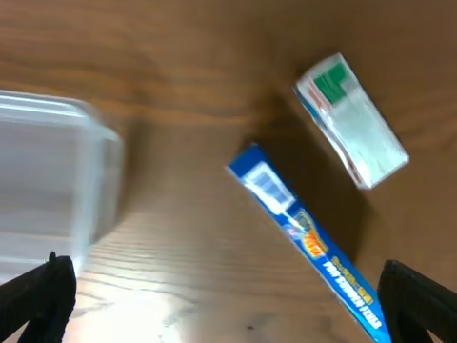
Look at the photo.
depth at the blue packet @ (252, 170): 21.3 cm
required lateral move for the blue packet: Right
